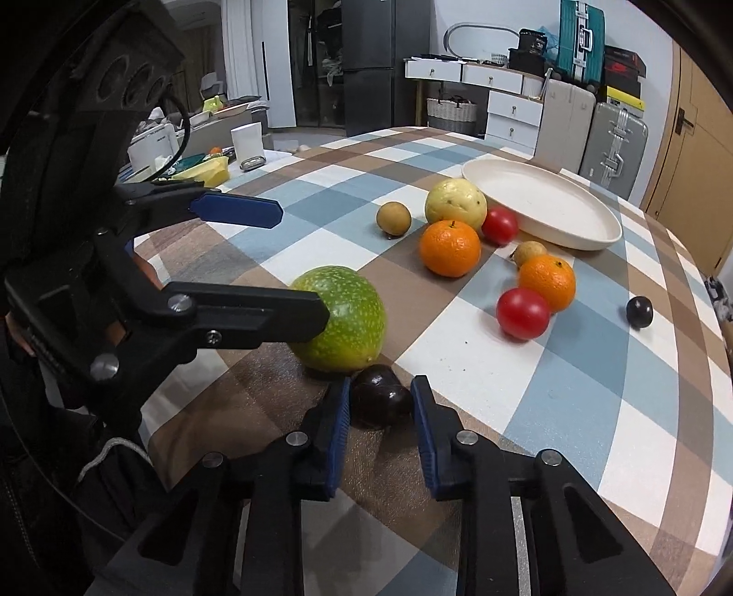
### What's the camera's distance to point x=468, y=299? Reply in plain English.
18.4 cm.

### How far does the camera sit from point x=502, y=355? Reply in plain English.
I'd estimate 15.5 cm.

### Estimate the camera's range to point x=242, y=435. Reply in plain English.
12.2 cm, roughly.

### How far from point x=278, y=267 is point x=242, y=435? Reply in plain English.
Roughly 13.3 cm.

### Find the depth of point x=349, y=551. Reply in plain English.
Approximately 8.8 cm.

